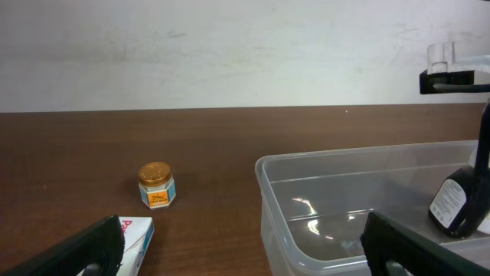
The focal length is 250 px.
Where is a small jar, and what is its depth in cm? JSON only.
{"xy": [157, 184], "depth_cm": 30.5}
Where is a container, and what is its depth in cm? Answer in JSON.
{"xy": [324, 187], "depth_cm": 29.6}
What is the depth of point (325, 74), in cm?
62.9
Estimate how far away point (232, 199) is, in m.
0.347
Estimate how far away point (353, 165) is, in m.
0.290
